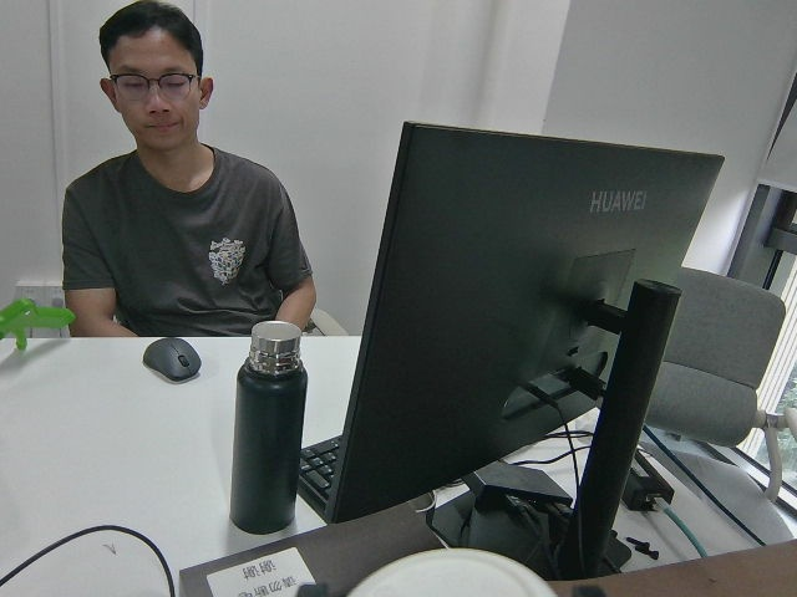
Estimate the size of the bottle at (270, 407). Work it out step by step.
Real size ≈ 23.0 cm
Opposite edges: (263, 532), (275, 321)
Apparent size = √((275 - 263)² + (532 - 321)²) = 211 px
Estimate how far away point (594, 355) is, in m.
0.622
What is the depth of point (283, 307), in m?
1.312
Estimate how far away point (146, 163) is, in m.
1.127
